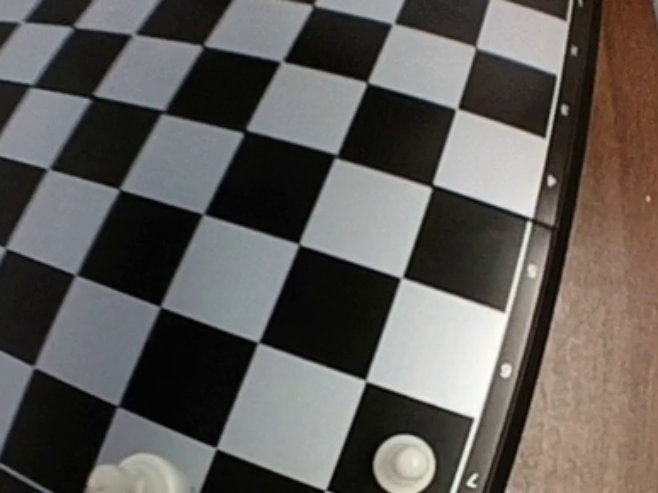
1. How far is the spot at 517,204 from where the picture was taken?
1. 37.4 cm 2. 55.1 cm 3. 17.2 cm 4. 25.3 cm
3. 17.2 cm
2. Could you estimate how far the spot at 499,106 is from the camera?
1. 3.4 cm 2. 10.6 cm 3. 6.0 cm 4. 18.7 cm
4. 18.7 cm
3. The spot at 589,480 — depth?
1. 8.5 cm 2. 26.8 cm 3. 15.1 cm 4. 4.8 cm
3. 15.1 cm
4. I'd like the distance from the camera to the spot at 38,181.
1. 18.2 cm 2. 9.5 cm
1. 18.2 cm
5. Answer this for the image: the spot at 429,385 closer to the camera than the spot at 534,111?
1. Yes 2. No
1. Yes
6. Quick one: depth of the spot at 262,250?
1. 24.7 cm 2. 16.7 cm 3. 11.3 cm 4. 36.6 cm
2. 16.7 cm
